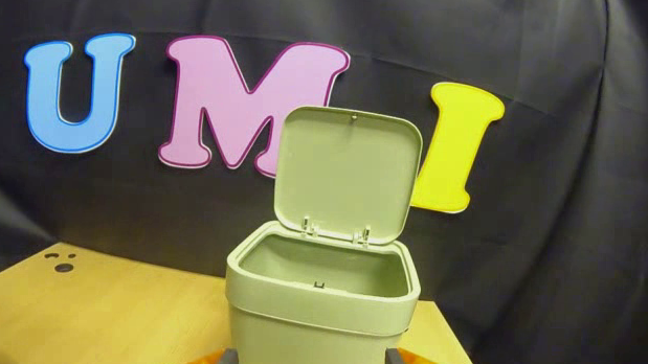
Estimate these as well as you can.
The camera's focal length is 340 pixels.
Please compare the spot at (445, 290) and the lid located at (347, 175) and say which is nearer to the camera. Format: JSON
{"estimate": "lid located at (347, 175)"}
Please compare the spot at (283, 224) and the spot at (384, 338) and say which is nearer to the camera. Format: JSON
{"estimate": "spot at (384, 338)"}
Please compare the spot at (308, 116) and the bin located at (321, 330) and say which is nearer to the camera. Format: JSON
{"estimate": "bin located at (321, 330)"}
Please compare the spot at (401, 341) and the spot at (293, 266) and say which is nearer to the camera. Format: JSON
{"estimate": "spot at (293, 266)"}
